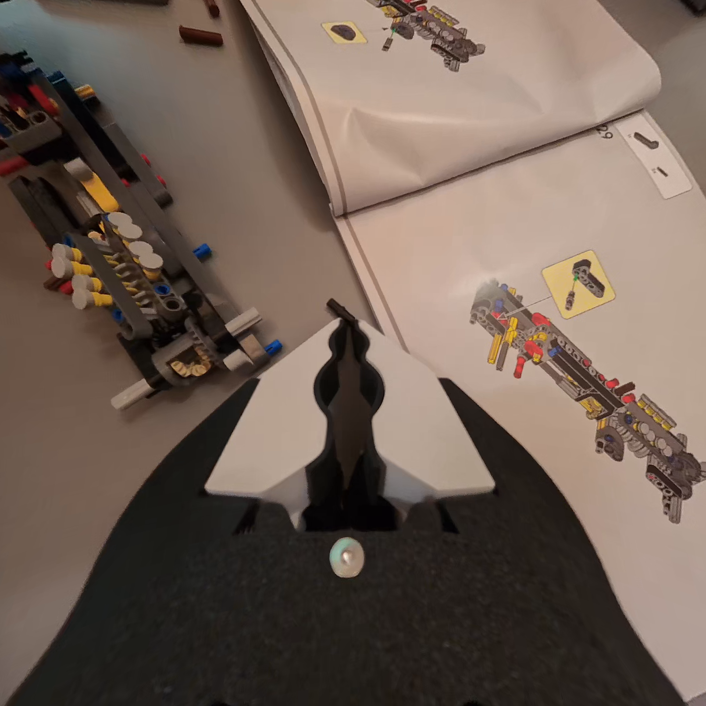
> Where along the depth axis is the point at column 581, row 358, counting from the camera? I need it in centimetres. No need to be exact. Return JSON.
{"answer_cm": 15}
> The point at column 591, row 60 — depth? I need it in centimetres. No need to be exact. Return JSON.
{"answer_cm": 17}
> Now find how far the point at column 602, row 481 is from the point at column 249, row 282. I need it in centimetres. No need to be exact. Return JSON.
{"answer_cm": 20}
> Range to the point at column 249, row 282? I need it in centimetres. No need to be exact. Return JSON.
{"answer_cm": 16}
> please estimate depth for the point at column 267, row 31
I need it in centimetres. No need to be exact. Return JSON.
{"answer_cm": 15}
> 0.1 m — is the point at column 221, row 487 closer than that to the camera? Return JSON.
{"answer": true}
